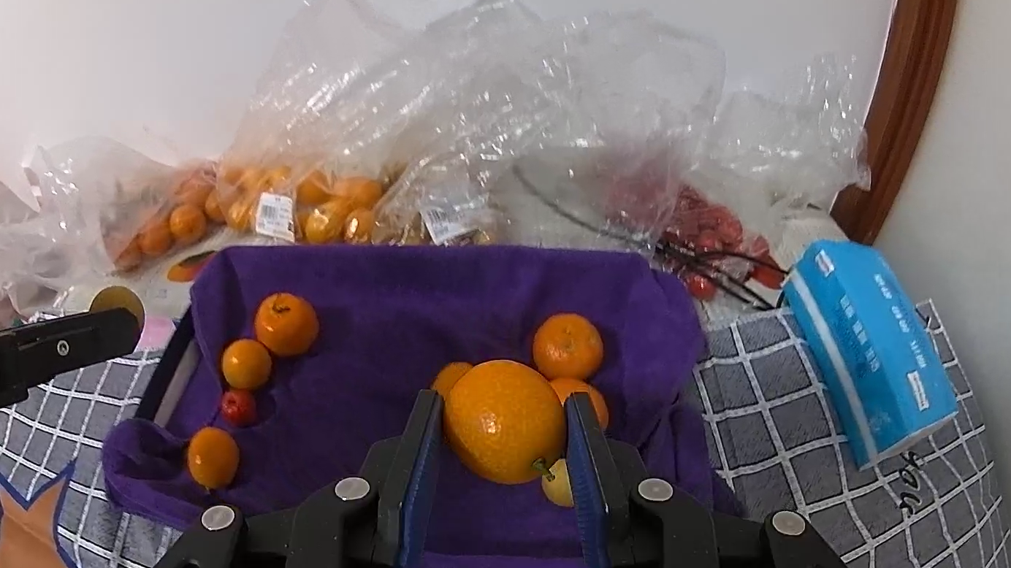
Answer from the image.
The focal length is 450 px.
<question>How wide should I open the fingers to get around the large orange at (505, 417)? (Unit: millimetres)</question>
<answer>approx. 31 mm</answer>
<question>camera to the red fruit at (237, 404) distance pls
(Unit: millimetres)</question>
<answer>approx. 233 mm</answer>
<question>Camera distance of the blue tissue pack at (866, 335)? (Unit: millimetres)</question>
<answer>approx. 213 mm</answer>
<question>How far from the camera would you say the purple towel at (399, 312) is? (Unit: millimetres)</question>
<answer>approx. 306 mm</answer>
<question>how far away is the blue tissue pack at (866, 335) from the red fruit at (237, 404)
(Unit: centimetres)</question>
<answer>approx. 39.1 cm</answer>
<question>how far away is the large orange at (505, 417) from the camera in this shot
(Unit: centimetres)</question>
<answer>approx. 10.3 cm</answer>
